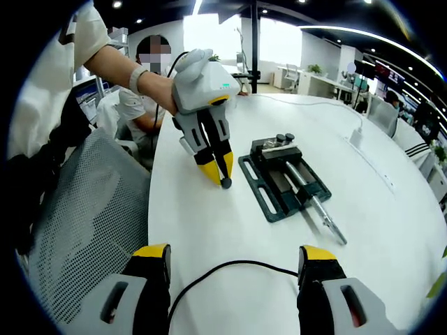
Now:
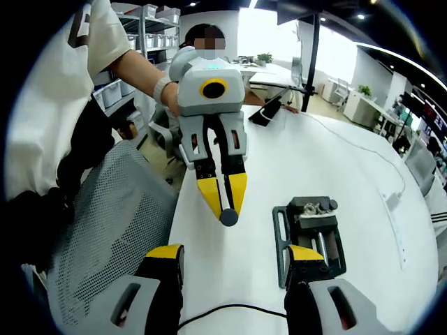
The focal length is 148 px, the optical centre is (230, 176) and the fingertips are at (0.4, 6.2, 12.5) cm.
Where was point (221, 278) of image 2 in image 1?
[213, 238]
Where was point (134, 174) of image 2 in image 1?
[110, 157]
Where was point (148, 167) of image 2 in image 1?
[122, 151]
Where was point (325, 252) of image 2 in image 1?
[299, 175]
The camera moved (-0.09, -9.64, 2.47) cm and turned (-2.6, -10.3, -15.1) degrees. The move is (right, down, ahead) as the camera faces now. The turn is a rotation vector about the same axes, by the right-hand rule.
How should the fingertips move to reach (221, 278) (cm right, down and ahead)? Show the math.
Same point in image 1: (213, 238)
Lens distortion: too large to triangulate
Depth by eye ~ 18.7 cm
Right of the camera ~ -1.3 cm
Down from the camera ~ 15.7 cm
Offset = (right, down, depth) - fingertips = (-1.3, 15.7, 18.7) - (0.4, 6.2, 12.5) = (-1.7, 9.5, 6.2) cm
Would the fingertips close on that exact spot? no
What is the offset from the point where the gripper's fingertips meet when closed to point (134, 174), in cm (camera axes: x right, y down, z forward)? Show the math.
Same point in image 1: (110, 157)
Lens distortion: too large to triangulate
Depth by eye ~ 21.9 cm
Right of the camera ~ -16.6 cm
Down from the camera ~ -0.2 cm
Offset = (right, down, depth) - fingertips = (-16.6, -0.2, 21.9) - (0.4, 6.2, 12.5) = (-17.0, -6.4, 9.4) cm
Would the fingertips close on that exact spot? no
